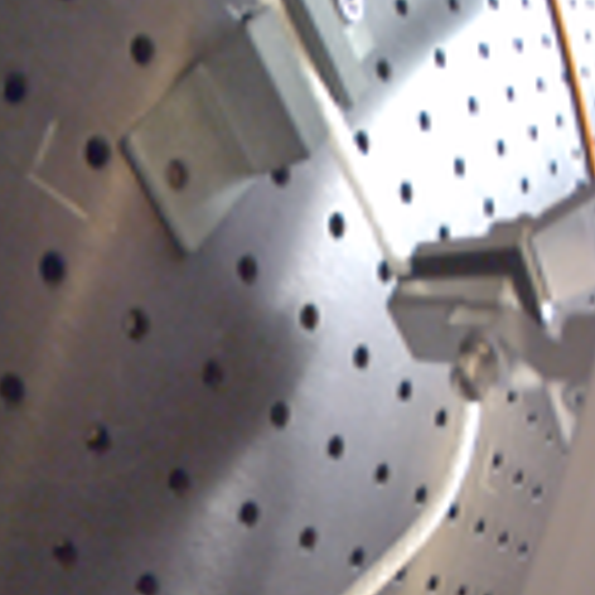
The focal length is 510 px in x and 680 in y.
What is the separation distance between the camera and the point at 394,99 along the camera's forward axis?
18.0cm

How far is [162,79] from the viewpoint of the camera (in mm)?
130

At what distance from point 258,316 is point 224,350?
0.013 meters

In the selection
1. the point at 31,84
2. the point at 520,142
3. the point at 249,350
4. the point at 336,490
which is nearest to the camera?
the point at 31,84

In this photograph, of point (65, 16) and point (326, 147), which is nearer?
point (65, 16)

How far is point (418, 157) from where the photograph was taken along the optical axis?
7.41 inches

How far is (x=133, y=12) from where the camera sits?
124 millimetres

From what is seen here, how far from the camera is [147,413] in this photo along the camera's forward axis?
0.427 feet

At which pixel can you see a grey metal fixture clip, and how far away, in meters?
[210, 137], 0.135 meters

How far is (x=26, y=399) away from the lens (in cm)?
11.1

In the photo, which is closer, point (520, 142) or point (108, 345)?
point (108, 345)

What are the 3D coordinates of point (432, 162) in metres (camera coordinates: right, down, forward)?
(0.053, -0.040, 0.193)

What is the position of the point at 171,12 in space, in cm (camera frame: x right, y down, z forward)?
(-3.5, -6.0, 13.0)

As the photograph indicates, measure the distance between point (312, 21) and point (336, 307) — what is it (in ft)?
0.232

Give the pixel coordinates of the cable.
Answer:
(442, 505)

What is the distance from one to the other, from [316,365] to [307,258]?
2.6 centimetres

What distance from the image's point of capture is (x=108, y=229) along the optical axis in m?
0.123

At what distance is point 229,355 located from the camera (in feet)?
0.473

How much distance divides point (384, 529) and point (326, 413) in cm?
4.7
